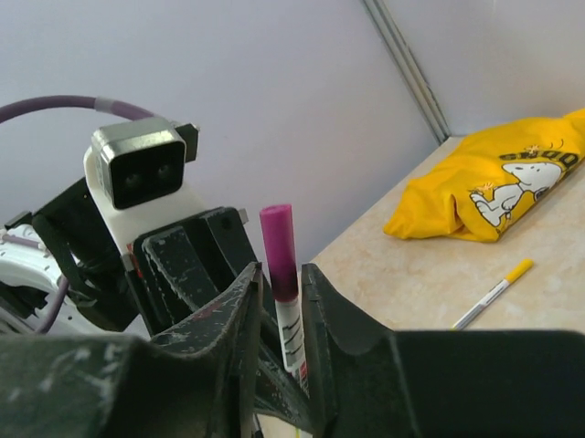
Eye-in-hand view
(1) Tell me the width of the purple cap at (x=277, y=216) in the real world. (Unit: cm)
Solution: 1.1 cm
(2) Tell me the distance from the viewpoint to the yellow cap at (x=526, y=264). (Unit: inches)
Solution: 18.1 in
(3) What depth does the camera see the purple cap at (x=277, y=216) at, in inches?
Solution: 5.1 in
